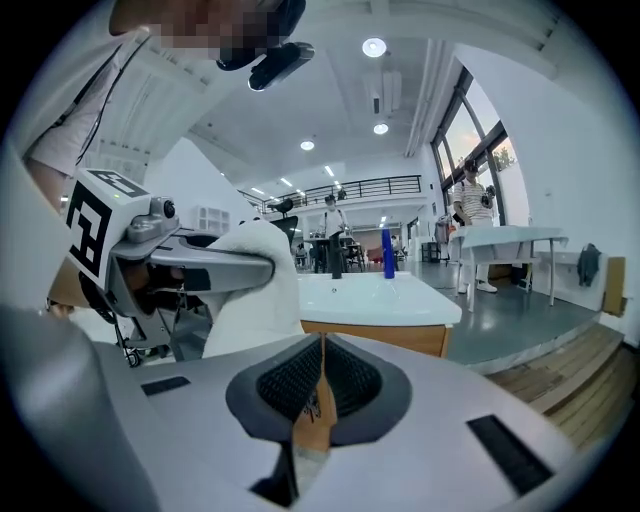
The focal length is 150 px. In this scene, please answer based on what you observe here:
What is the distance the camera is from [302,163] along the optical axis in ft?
24.333

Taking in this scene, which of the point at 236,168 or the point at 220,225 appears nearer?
the point at 220,225

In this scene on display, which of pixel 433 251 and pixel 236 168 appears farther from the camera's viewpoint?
pixel 236 168

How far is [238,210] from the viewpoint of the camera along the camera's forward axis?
4.530 m

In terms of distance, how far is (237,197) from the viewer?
4526mm

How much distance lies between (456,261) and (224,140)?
9251mm

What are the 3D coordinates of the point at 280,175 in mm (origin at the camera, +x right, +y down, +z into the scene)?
(-2621, -4913, 8280)

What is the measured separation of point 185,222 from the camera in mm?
2823

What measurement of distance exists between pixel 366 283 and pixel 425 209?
7.546 m

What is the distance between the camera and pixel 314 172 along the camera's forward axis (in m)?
7.702

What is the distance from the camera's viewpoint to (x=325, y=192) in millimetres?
7687

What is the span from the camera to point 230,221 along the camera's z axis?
413.8cm

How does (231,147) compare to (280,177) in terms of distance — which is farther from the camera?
(280,177)

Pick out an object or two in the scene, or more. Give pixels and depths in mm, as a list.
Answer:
- blue bottle (387, 252): 531 mm
- white countertop (376, 297): 354 mm
- cloth (254, 291): 138 mm
- cabinet (400, 338): 234 mm

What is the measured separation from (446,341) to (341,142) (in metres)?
8.097

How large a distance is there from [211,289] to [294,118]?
7340mm

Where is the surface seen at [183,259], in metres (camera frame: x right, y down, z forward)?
(-0.114, 0.002, 0.096)

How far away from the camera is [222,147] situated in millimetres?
5709
